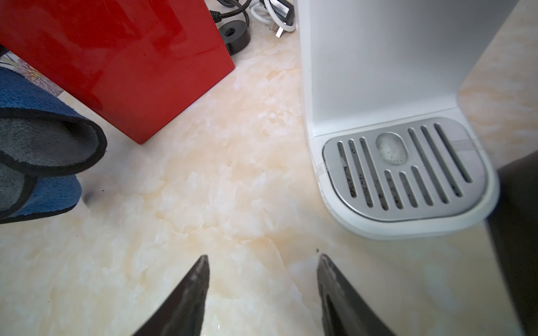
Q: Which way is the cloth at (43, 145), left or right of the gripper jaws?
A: left
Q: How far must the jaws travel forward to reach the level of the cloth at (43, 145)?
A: 3.1 in
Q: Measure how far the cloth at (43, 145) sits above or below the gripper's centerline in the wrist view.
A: 1.1 in up
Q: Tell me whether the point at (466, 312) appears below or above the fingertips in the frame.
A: below
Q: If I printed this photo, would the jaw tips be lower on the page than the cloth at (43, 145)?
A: yes
